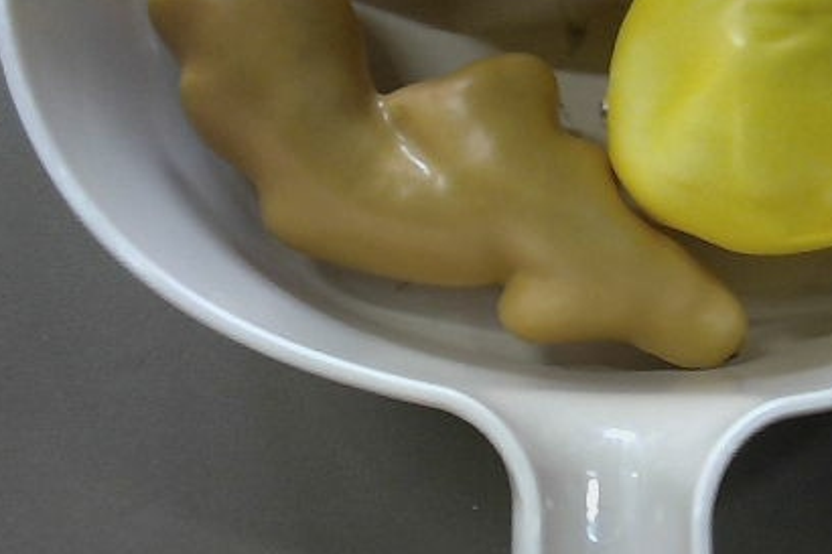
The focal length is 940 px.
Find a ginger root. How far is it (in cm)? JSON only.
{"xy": [445, 183], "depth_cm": 17.6}
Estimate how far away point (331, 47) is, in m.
0.175
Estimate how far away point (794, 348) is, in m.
0.191
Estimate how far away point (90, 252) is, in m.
0.220
